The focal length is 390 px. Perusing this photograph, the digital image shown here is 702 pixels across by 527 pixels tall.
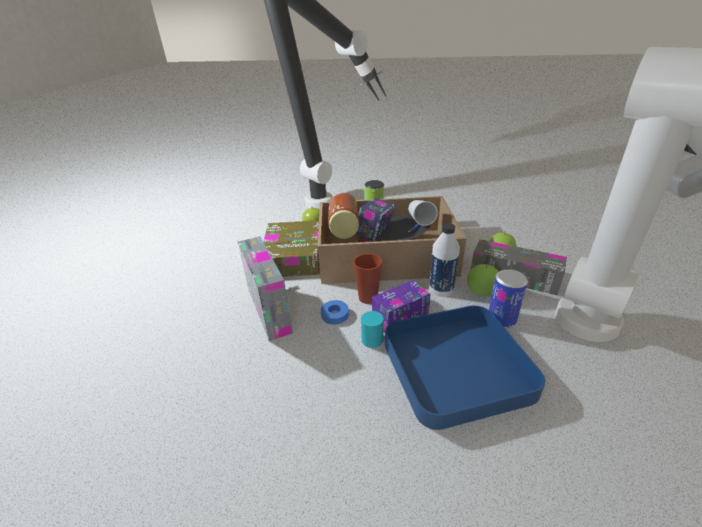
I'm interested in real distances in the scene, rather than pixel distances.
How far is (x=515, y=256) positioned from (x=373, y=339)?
1.470ft

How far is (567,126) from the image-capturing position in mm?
2177

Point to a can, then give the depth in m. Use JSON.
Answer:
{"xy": [508, 296], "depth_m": 0.849}

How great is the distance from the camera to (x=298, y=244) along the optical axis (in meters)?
1.11

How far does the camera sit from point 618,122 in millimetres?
2211

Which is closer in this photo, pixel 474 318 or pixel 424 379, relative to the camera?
pixel 424 379

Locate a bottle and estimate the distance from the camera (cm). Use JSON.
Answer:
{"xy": [444, 263], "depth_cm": 94.5}

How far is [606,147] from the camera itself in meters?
1.87

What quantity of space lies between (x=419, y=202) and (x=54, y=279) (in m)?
1.06

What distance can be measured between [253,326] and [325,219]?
0.44 m

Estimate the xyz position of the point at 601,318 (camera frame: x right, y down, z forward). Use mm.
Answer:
(540, 118, 848)

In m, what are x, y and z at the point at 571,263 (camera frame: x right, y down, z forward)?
(0.619, -0.001, 1.103)

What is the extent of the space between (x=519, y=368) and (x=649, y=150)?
44.9 centimetres

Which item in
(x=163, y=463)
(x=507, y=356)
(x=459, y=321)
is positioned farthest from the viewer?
(x=459, y=321)

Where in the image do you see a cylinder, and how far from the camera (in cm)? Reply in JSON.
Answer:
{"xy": [372, 328], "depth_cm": 83.2}

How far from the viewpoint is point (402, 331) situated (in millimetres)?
892

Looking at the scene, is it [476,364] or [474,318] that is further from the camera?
[474,318]

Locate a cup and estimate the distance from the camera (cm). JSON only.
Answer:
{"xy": [423, 212], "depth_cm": 117.9}

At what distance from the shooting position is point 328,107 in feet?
9.09

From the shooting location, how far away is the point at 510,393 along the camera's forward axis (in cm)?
75.0

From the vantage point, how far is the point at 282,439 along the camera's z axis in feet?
2.27
